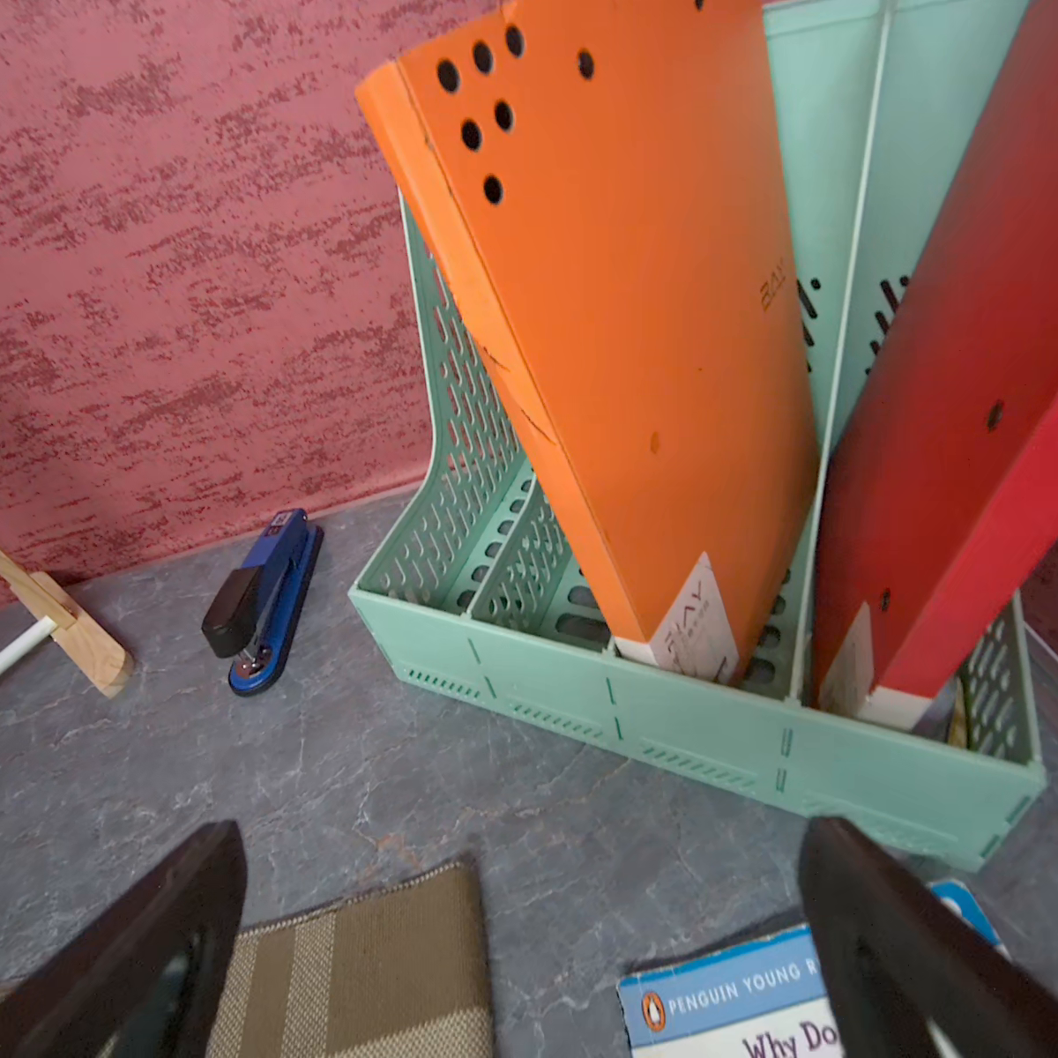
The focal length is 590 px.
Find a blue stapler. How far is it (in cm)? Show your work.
Location: (250, 622)
Edge pixels: (230, 687), (284, 510)
Span in pixels = sqrt((284 - 230)**2 + (687 - 510)**2) = 185 px
Actual span ~ 13.9 cm
Depth = focal length * actual span / span in pixels = 590 * 13.9 / 185 = 44.3 cm
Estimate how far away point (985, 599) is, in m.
0.183
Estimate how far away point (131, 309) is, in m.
0.460
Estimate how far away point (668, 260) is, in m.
0.244
